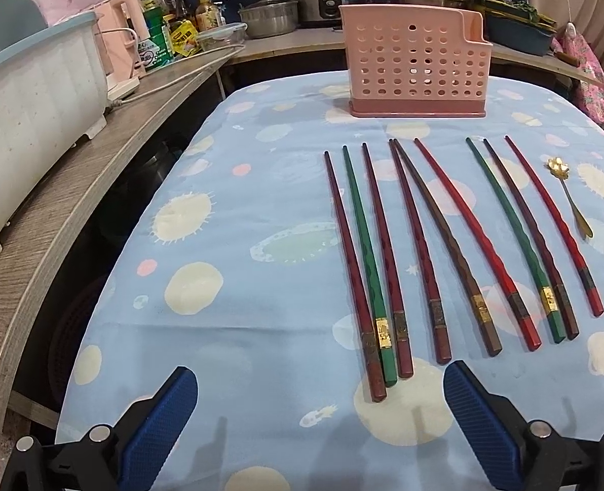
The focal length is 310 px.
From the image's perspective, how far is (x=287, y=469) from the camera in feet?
0.41

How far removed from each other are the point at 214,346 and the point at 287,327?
0.05m

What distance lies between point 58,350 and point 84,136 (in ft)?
1.13

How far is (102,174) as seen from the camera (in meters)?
0.25

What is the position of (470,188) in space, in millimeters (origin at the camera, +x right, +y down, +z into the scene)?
(147, -53, 244)

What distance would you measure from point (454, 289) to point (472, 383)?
0.351 feet

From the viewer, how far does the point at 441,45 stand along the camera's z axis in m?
0.28

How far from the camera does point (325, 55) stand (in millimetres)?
655

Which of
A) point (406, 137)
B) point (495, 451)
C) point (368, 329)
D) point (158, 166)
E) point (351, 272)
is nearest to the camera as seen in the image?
point (495, 451)

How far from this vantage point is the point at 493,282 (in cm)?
17.9

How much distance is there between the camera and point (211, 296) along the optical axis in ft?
0.69

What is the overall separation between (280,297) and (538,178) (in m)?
0.27

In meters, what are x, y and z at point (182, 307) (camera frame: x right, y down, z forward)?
(-0.086, 0.042, 0.208)

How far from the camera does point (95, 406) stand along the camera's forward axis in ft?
0.53

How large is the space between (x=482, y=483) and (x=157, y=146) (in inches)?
26.22

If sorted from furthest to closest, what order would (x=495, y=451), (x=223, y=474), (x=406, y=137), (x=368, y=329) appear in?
(x=406, y=137)
(x=368, y=329)
(x=223, y=474)
(x=495, y=451)

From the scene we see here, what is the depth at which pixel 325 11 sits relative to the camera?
2.537 feet

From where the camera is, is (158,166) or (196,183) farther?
(158,166)

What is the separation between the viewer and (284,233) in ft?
0.79

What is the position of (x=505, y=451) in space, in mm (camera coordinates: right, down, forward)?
(53, 53, 55)

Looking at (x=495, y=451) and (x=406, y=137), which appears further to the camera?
(x=406, y=137)

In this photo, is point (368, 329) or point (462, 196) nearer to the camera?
point (368, 329)

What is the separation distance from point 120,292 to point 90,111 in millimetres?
275
